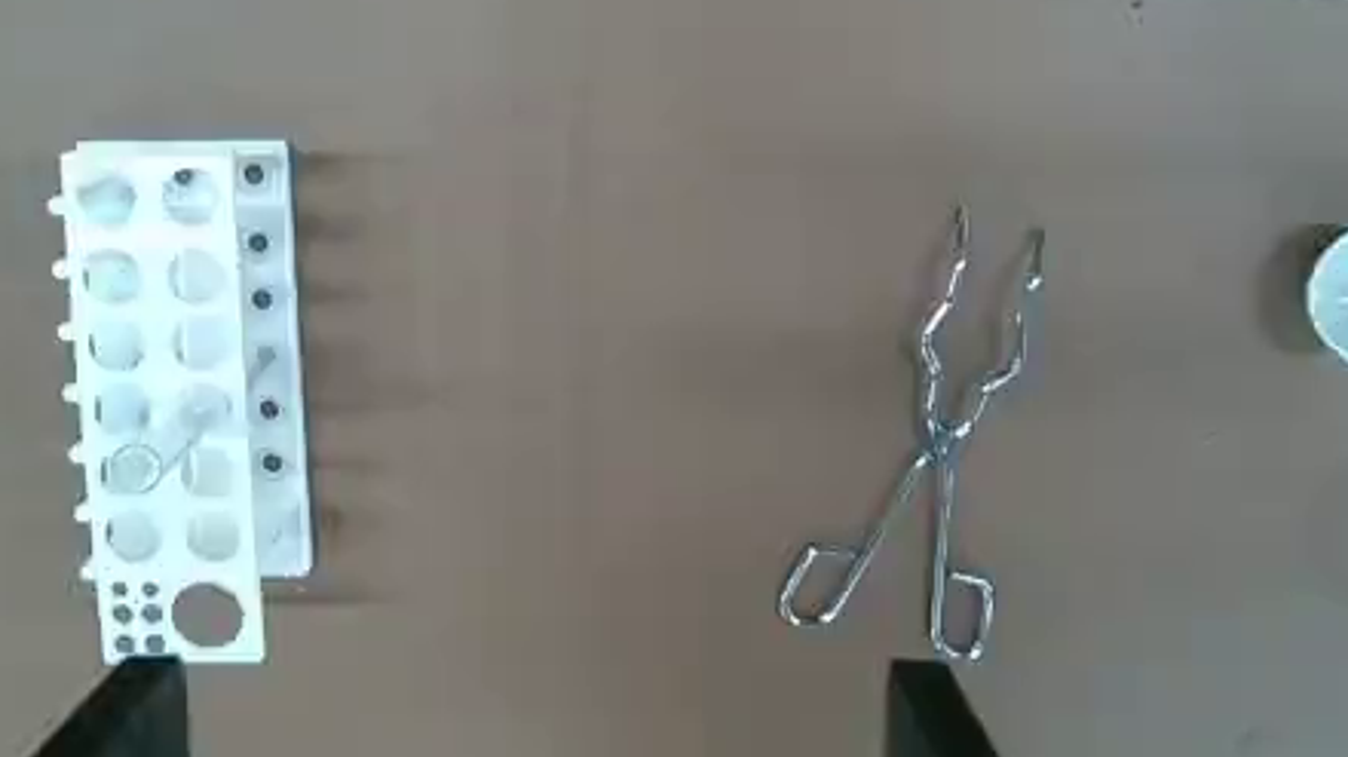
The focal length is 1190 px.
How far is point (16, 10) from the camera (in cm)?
55.5
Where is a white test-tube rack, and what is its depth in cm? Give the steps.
Pixel: (185, 396)
Endpoints: (170, 143), (199, 660)
Size in pixels = √((199 − 170)² + (660 − 143)²) = 518 px
Real size ≈ 22.3 cm
Depth = focal length × real size ÷ size in pixels = 1190 × 22.3 ÷ 518 = 51.2 cm
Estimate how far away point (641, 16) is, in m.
0.561
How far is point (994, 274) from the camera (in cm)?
58.6
